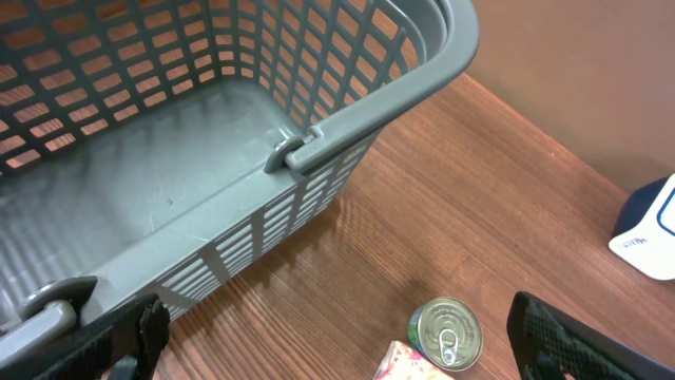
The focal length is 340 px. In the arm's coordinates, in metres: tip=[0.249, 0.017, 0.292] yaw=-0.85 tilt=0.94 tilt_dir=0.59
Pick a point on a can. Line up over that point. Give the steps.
Can: at (444, 326)
Spot straight below the gripper: (283, 350)
Error right in the picture ≈ 0.171 m
Error up in the picture ≈ 0.025 m
Picture right, in the arm's axes = (cos(yaw), sin(yaw)) = (cos(-0.85), sin(-0.85)) = (0.660, -0.751)
Picture up, in the arm's axes = (-sin(yaw), cos(yaw)) = (0.751, 0.660)
Move = error right × picture right + error up × picture up = 0.171 × (0.660, -0.751) + 0.025 × (0.751, 0.660) = (0.132, -0.112) m
Goal = tip + move = (0.249, 0.017) + (0.132, -0.112) = (0.381, -0.095) m
Distance to move = √(0.132² + (-0.112)²) = 0.173 m
Already lined up (within 0.02 m)? 0.173 ≥ 0.02, so no
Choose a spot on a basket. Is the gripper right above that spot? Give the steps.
Basket: at (197, 111)
Spot straight below the gripper: (283, 350)
Error right in the picture ≈ -0.132 m
Error up in the picture ≈ 0.273 m
Picture right, in the arm's axes = (cos(yaw), sin(yaw)) = (cos(-0.85), sin(-0.85)) = (0.660, -0.751)
Picture up, in the arm's axes = (-sin(yaw), cos(yaw)) = (0.751, 0.660)
Move = error right × picture right + error up × picture up = -0.132 × (0.660, -0.751) + 0.273 × (0.751, 0.660) = (0.118, 0.279) m
Goal = tip + move = (0.249, 0.017) + (0.118, 0.279) = (0.367, 0.296) m
Distance to move = √(0.118² + 0.279²) = 0.303 m
Lined up (within 0.02 m)? 0.303 ≥ 0.02, so no
